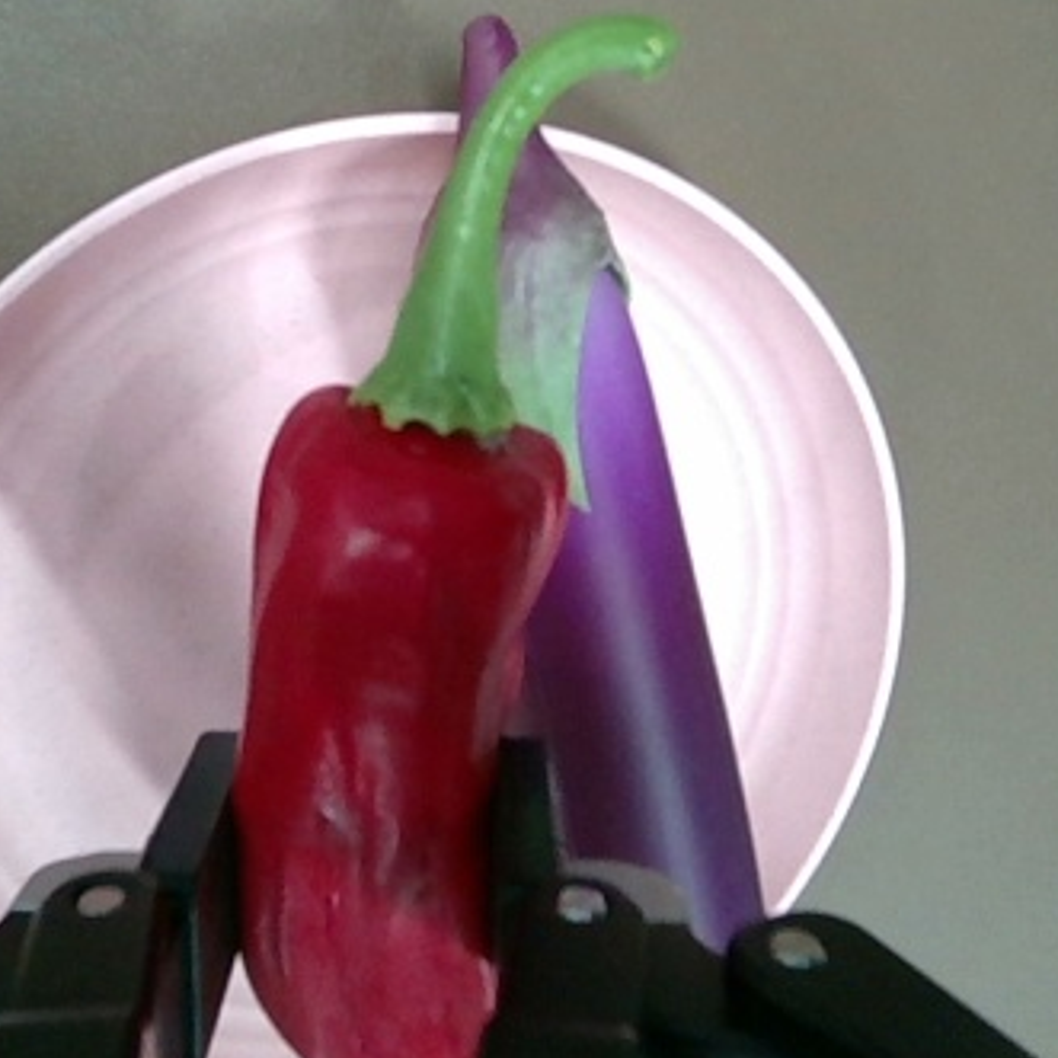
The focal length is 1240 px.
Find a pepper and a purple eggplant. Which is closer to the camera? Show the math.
Pepper: pixel (413, 503), depth ≈ 13.2 cm
Purple eggplant: pixel (618, 660), depth ≈ 19.3 cm
Compare the depths: 13.2 < 19.3
Closer to the camera: pepper
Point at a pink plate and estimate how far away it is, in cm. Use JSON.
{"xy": [23, 647], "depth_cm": 21.3}
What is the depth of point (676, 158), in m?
0.239
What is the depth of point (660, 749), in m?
0.194
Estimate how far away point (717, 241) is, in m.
0.220
